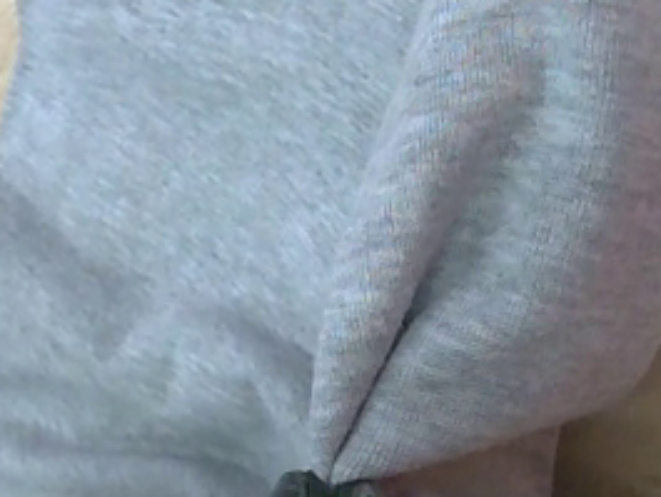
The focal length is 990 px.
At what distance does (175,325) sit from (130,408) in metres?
0.030

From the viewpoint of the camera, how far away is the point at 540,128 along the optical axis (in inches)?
5.50

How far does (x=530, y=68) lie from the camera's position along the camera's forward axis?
139mm

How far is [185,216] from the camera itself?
0.271 metres

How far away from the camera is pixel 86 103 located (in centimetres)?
28.4

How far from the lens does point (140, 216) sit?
279mm

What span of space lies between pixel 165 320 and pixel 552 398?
5.62 inches

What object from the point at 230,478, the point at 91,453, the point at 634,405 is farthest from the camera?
the point at 91,453

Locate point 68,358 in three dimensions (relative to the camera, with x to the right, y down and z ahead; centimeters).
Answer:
(-7.6, 3.2, 28.3)

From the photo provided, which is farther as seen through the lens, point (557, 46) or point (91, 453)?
point (91, 453)

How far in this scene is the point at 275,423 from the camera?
9.62 inches

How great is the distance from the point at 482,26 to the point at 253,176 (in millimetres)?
125

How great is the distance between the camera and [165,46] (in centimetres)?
25.7

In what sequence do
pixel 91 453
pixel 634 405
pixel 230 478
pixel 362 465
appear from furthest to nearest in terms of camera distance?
1. pixel 91 453
2. pixel 230 478
3. pixel 634 405
4. pixel 362 465

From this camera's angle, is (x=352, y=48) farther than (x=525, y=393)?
Yes

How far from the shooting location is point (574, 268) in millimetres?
139

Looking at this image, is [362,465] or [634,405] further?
[634,405]

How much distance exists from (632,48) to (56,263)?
18.7cm

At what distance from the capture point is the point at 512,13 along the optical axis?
13.9 cm

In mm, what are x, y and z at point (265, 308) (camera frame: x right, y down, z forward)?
(-17, 16, 259)

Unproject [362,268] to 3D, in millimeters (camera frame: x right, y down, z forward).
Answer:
(5, 3, 140)

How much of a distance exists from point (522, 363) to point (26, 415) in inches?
8.22

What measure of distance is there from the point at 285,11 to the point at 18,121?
103mm
